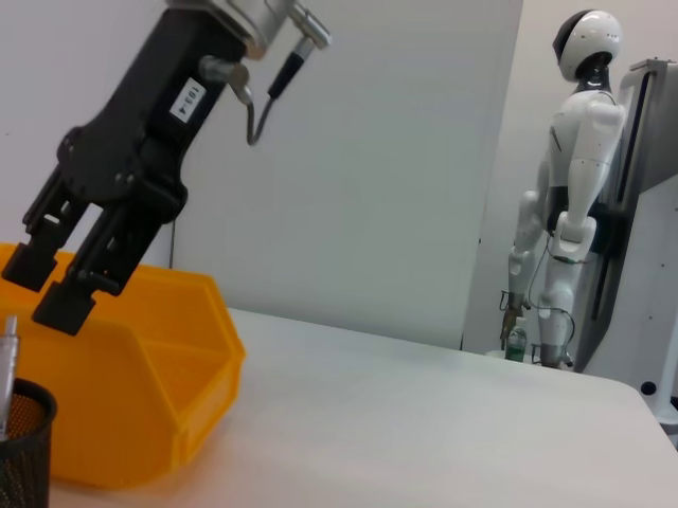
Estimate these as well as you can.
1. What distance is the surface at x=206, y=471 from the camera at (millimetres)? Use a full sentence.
From where the picture was taken, the surface at x=206, y=471 is about 458 millimetres away.
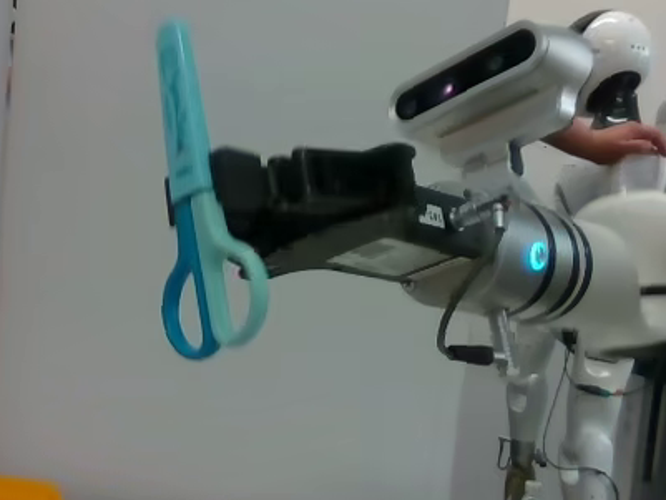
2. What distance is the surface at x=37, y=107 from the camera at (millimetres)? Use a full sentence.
From where the picture was taken, the surface at x=37, y=107 is about 805 millimetres away.
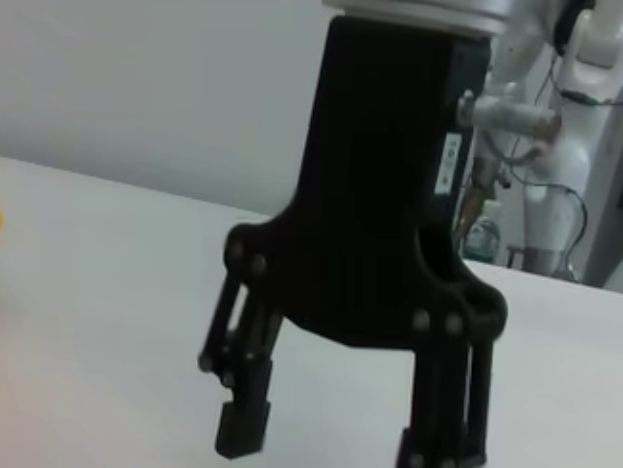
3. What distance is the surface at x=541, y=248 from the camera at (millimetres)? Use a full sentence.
From where the picture was taken, the surface at x=541, y=248 is about 1845 millimetres away.
